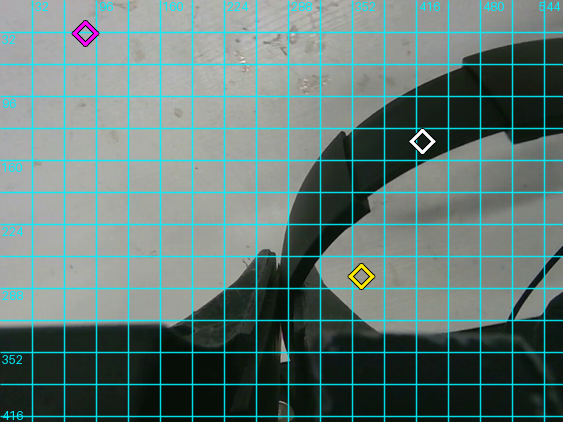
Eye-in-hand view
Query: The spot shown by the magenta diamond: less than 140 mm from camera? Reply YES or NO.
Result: NO
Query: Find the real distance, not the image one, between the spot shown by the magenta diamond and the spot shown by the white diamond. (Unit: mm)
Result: 287 mm
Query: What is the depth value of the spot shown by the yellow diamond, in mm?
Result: 307 mm
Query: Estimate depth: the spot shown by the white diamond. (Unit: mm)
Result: 72 mm
